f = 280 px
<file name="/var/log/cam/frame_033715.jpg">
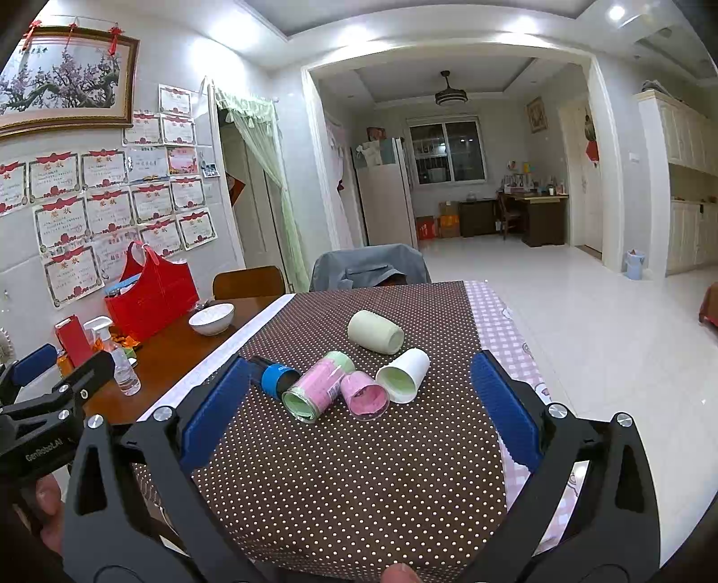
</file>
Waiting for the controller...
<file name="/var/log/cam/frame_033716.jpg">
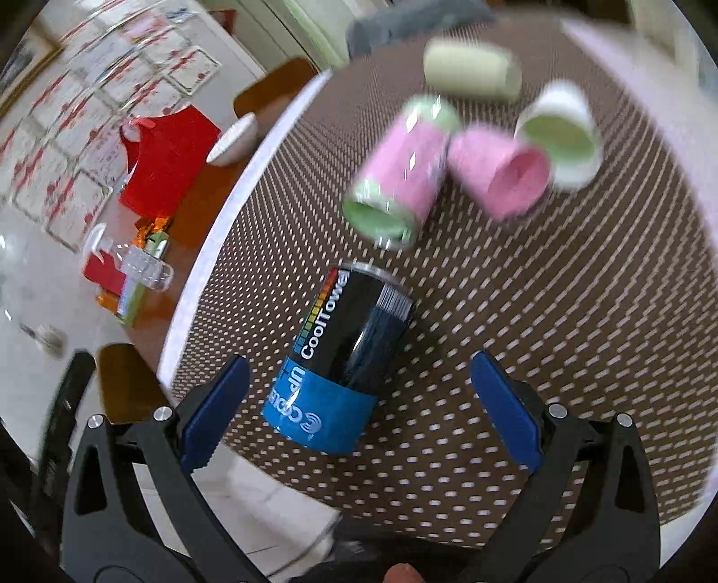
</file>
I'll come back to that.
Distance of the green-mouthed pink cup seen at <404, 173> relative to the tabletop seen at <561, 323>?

151 millimetres

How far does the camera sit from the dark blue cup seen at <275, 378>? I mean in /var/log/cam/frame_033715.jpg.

439 millimetres

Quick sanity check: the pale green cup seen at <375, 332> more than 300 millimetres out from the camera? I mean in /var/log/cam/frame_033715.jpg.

yep

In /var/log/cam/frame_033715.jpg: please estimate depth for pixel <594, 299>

1766 millimetres

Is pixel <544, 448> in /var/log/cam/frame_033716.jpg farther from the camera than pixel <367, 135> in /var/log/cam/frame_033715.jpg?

nope

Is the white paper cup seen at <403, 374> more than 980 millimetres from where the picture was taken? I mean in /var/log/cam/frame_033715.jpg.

nope

